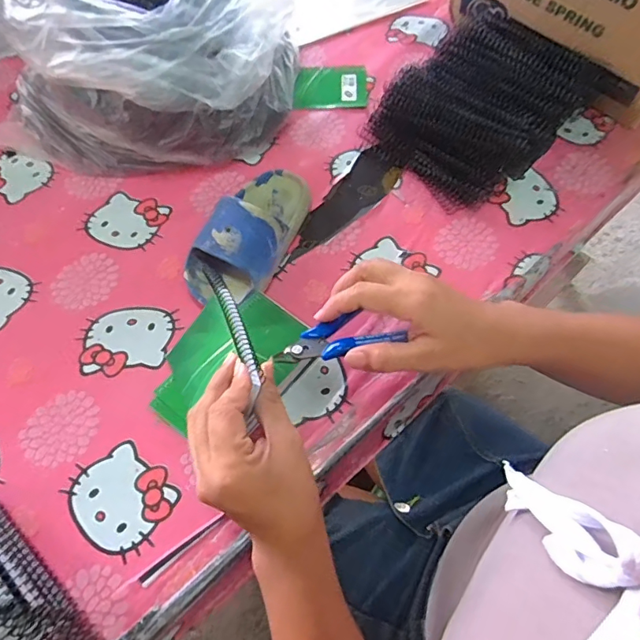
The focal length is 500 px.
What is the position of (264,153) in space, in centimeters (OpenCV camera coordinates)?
(-6.5, -19.5, 57.9)

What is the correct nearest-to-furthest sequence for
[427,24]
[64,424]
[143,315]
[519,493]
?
[519,493] → [64,424] → [143,315] → [427,24]

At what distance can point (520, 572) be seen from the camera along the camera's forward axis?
241mm

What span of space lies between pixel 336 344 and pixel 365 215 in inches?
8.70

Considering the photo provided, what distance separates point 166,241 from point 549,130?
422 millimetres

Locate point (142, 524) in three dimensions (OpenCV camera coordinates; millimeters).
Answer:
(-141, 162, 393)

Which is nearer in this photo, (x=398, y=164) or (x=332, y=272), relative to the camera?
(x=332, y=272)

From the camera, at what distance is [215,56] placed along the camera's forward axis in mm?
509

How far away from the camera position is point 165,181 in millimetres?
564

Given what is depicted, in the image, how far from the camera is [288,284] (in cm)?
49.9

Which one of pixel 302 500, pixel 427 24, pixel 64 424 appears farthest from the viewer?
pixel 427 24

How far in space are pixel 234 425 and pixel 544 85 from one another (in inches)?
19.47

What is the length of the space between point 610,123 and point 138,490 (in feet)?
2.12

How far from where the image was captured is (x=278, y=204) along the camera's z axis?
53.0 centimetres

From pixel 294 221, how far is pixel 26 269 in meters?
0.28

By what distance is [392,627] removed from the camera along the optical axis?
46.6cm

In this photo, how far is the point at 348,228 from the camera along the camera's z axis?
0.53m

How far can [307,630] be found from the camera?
0.30 m

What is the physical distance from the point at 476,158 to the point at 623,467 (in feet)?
1.21

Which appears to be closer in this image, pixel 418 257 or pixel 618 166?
pixel 418 257

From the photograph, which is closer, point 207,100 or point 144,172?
point 207,100

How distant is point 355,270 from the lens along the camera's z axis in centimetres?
36.7

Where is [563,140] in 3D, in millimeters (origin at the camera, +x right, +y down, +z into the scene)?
(286, -210, 581)
